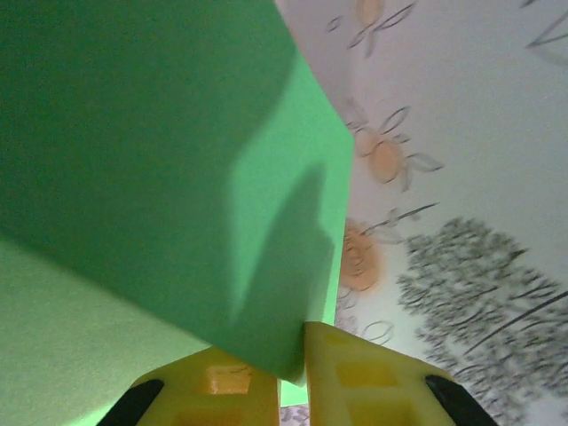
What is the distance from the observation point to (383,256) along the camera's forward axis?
0.117 metres

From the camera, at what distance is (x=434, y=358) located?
0.110 metres

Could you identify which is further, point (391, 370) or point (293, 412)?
point (293, 412)

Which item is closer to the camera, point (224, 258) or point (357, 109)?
point (224, 258)

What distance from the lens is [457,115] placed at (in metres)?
0.083

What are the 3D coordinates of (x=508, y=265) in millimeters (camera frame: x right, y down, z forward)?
(53, 13, 82)

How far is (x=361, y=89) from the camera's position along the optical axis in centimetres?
10.5

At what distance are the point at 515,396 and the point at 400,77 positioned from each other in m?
0.090

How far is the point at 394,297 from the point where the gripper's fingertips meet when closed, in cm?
4.3

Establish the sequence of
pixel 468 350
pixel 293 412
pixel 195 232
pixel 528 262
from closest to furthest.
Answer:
pixel 195 232 → pixel 528 262 → pixel 468 350 → pixel 293 412

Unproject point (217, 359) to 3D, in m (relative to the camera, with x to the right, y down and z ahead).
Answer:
(-0.015, 0.031, 0.072)

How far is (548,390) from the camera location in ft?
0.271

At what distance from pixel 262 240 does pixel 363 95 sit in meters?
0.061

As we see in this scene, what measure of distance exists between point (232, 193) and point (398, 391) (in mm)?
45

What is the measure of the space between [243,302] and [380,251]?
0.065 m

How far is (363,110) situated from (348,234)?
0.150 ft

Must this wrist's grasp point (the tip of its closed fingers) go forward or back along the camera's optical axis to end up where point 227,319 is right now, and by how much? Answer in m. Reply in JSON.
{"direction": "back", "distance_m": 0.031}

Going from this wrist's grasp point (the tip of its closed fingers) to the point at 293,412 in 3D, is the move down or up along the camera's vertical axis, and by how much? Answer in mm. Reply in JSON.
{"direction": "down", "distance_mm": 97}

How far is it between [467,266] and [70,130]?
93 mm

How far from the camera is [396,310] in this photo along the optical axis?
0.391 feet

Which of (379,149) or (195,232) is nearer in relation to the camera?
(195,232)

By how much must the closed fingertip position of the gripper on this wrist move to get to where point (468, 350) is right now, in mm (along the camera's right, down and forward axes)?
(50, 5, 5)

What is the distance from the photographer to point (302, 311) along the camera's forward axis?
0.088 m

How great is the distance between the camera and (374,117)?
0.340ft

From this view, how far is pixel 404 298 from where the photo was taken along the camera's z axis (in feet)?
0.375

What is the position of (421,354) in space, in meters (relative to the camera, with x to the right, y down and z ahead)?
(0.045, 0.047, 0.115)

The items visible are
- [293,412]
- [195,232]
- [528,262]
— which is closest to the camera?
[195,232]
